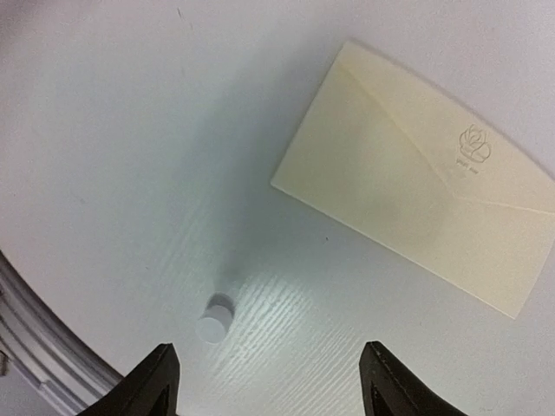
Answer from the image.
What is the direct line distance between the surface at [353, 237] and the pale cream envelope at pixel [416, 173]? About 5.8cm
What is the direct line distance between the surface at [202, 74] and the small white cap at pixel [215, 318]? About 16.1cm
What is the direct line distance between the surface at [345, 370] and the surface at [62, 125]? About 29.1cm
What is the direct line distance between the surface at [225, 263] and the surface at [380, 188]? About 10.9cm
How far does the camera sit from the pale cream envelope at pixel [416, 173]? About 17.4cm
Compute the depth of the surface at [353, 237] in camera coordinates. About 18.1cm
